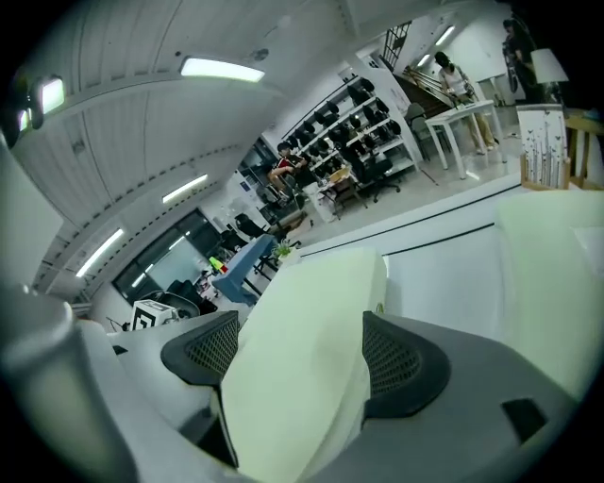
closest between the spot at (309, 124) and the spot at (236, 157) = The spot at (309, 124).
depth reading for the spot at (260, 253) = 1.58 metres.
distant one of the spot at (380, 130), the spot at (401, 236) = The spot at (380, 130).
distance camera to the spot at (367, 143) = 2.04 metres.
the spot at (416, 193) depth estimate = 1.52 metres.
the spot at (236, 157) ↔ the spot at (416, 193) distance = 4.50 metres.
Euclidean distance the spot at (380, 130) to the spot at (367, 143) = 0.32 metres.
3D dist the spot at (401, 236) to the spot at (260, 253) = 1.47 metres.
